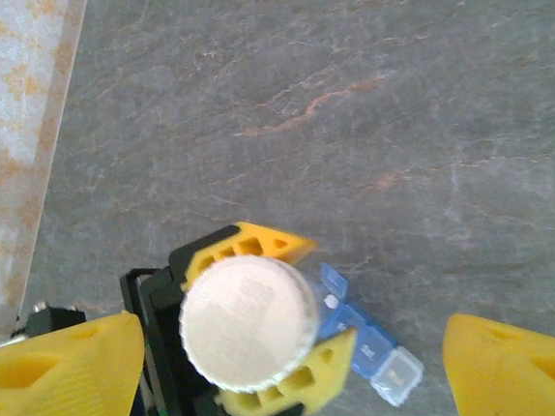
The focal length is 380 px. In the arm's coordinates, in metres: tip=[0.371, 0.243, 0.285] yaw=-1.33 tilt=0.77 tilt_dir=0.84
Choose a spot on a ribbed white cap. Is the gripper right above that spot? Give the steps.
Ribbed white cap: pixel (248, 319)
Spot straight below the gripper: (441, 273)
Error right in the picture: about -0.023 m
Error up in the picture: about -0.001 m
Picture right, in the arm's axes = (cos(yaw), sin(yaw)) = (cos(-1.33), sin(-1.33)) = (0.238, -0.971)
Picture up, in the arm's axes = (-sin(yaw), cos(yaw)) = (0.971, 0.238)
Move = error right * picture right + error up * picture up = -0.023 * (0.238, -0.971) + (-0.001) * (0.971, 0.238) = (-0.006, 0.022) m
New position = tip + move = (0.371, 0.243) + (-0.006, 0.022) = (0.365, 0.265) m
Length of the move = sqrt((-0.006)^2 + 0.022^2) = 0.023 m
Lined up (within 0.02 m)? 0.023 >= 0.02, so no
